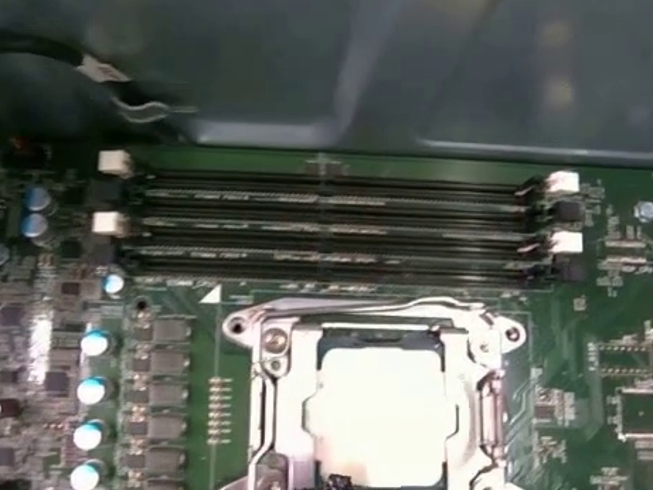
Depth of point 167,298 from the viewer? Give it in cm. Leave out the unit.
18.6
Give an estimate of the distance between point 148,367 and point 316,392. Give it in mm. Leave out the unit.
56
